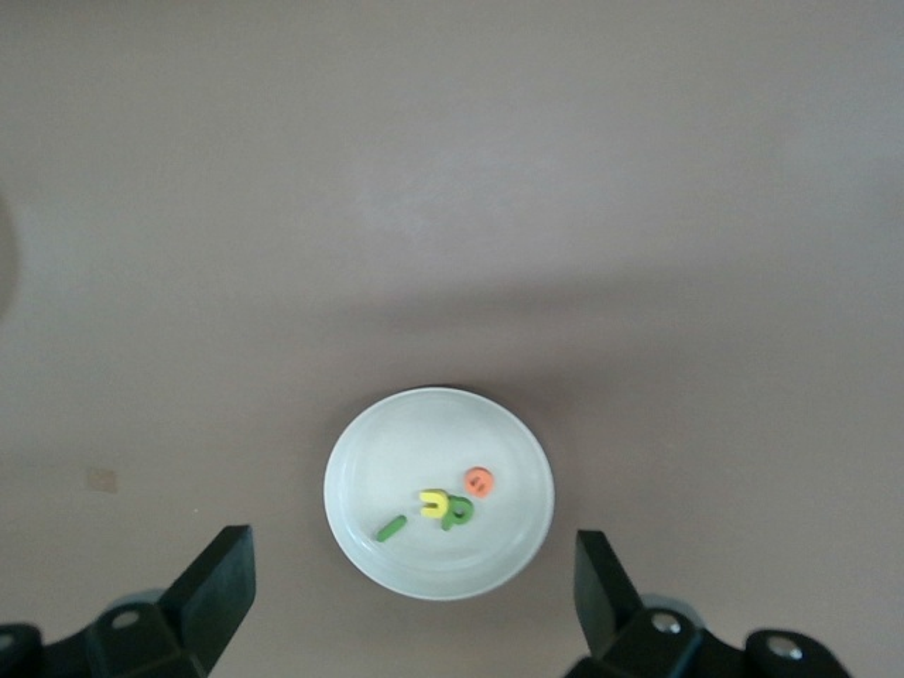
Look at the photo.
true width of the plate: 199 millimetres
